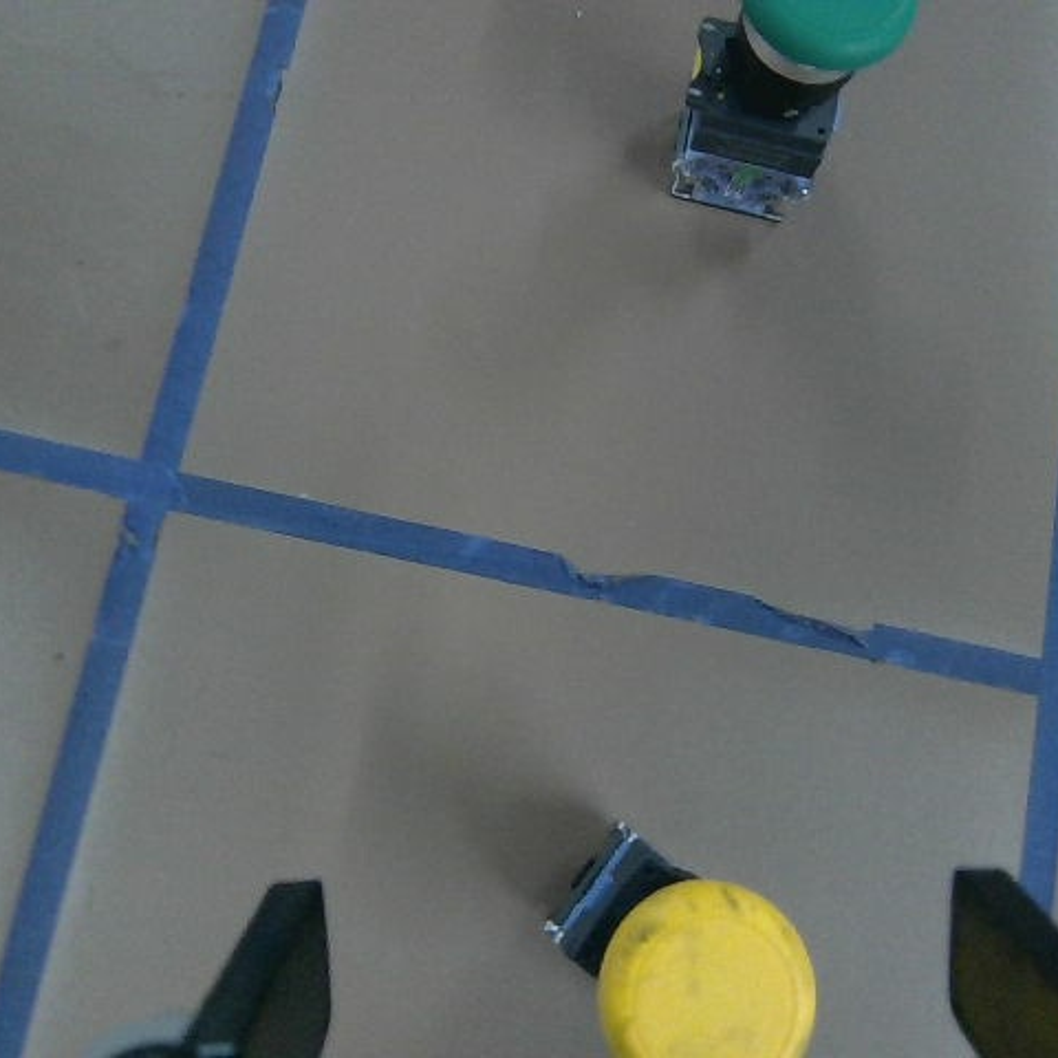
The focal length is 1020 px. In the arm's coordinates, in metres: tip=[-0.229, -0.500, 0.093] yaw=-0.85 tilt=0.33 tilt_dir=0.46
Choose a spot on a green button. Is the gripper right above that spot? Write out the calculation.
Green button: pixel (794, 67)
Where the gripper would land: (575, 853)
Error right in the picture ≈ 0.043 m
Error up in the picture ≈ 0.166 m
Picture right, in the arm's axes = (cos(yaw), sin(yaw)) = (cos(-0.85), sin(-0.85)) = (0.660, -0.751)
Picture up, in the arm's axes = (-sin(yaw), cos(yaw)) = (0.751, 0.660)
Move = error right * picture right + error up * picture up = 0.043 * (0.660, -0.751) + 0.166 * (0.751, 0.660) = (0.153, 0.077) m
Target = tip + move = (-0.229, -0.500) + (0.153, 0.077) = (-0.076, -0.423) m
Distance to move = sqrt(0.153^2 + 0.077^2) = 0.171 m
Lined up (within 0.02 m)? 0.171 >= 0.02, so no
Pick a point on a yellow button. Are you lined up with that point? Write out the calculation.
Yellow button: pixel (706, 999)
Where the gripper would land: (575, 853)
Error right in the picture ≈ 0.017 m
Error up in the picture ≈ -0.020 m
Picture right, in the arm's axes = (cos(yaw), sin(yaw)) = (cos(-0.85), sin(-0.85)) = (0.660, -0.751)
Picture up, in the arm's axes = (-sin(yaw), cos(yaw)) = (0.751, 0.660)
Move = error right * picture right + error up * picture up = 0.017 * (0.660, -0.751) + (-0.020) * (0.751, 0.660) = (-0.004, -0.026) m
Target = tip + move = (-0.229, -0.500) + (-0.004, -0.026) = (-0.233, -0.526) m
Distance to move = sqrt((-0.004)^2 + (-0.026)^2) = 0.026 m
Lined up (within 0.02 m)? 0.026 >= 0.02, so no
